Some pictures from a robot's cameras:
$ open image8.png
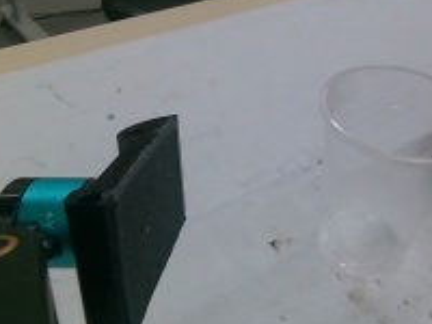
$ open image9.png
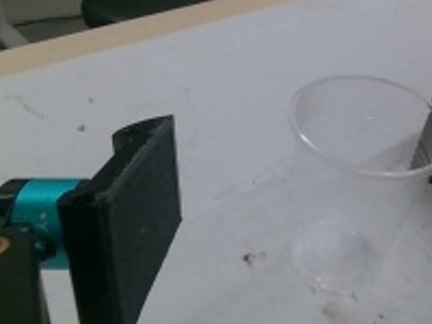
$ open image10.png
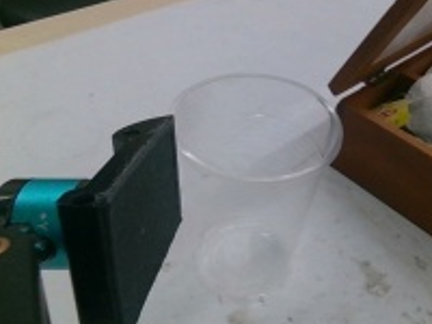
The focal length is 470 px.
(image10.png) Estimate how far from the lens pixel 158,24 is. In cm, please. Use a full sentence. Along the camera's viewing axis, pixel 158,24 is 44.8 centimetres out.
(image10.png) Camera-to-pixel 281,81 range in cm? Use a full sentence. Along the camera's viewing axis, pixel 281,81 is 21.5 centimetres out.
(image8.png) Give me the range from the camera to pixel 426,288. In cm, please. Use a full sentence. The z-distance from the camera to pixel 426,288 is 23.5 centimetres.
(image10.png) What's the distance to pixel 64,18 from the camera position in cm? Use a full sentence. The distance between the lens and pixel 64,18 is 45.9 centimetres.
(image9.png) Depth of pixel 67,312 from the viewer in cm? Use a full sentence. Pixel 67,312 is at a depth of 23.5 centimetres.
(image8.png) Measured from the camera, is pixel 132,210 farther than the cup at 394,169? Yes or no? No
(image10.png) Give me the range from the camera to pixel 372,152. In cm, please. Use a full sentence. The camera sees pixel 372,152 at a depth of 27.2 centimetres.
